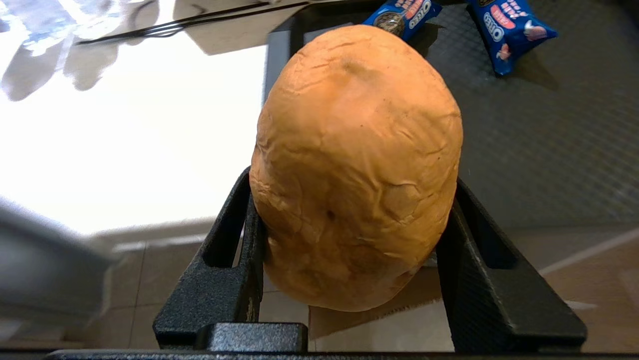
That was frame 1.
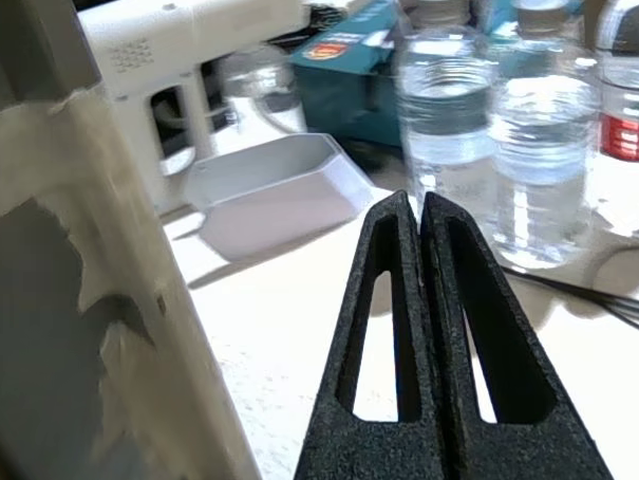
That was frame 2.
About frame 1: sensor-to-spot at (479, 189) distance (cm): 28.5
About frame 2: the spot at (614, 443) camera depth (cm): 36.2
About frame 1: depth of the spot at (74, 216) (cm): 31.5
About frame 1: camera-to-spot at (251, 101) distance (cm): 35.6
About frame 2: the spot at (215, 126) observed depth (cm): 69.7
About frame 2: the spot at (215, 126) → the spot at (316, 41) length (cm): 14.0
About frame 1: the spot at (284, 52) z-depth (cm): 34.2
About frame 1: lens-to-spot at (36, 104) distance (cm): 38.0
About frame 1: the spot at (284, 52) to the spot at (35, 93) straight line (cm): 31.2
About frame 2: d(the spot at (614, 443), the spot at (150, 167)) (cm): 46.1
